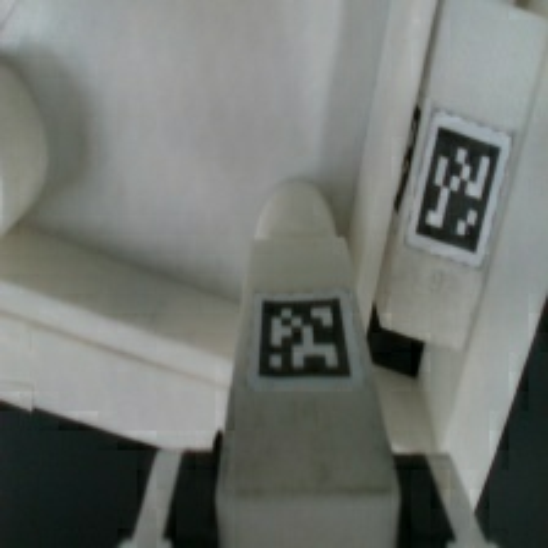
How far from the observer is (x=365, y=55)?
0.445ft

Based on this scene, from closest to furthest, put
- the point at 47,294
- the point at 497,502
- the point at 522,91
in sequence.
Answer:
the point at 522,91 → the point at 47,294 → the point at 497,502

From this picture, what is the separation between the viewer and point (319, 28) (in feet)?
0.44

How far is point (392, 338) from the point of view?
16.6 cm

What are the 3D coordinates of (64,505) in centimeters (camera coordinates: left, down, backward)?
(10.7, 6.6, -19.4)

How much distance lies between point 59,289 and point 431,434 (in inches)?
5.64

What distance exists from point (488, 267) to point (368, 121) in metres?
0.05

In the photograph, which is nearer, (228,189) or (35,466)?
(228,189)

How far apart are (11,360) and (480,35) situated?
0.17 m

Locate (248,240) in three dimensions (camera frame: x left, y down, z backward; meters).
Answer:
(0.012, -0.006, -0.154)

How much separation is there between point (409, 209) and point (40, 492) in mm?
190

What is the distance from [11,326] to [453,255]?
15.2 cm

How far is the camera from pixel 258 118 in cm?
14.2

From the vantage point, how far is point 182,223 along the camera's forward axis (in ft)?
0.50

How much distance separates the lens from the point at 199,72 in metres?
0.14

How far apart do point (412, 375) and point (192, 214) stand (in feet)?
0.34

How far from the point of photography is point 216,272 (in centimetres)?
15.7

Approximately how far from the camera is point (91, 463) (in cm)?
18.7

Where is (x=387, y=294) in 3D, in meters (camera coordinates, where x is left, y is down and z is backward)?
(-0.037, 0.005, -0.129)

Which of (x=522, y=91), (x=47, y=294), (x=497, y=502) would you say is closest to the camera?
(x=522, y=91)

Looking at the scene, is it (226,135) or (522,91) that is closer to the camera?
(522,91)

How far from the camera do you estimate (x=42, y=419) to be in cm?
18.1

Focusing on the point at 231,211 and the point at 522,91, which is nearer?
the point at 522,91
